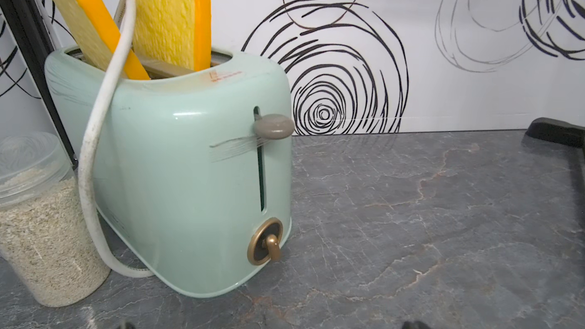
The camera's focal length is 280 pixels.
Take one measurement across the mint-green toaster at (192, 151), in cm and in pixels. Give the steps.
Real size ≈ 15.8 cm
Edges: (192, 72), (192, 296)
Apparent size = 296 - 72 = 224 px
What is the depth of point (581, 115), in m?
0.533
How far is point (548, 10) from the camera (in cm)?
45.1
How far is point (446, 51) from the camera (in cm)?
47.1
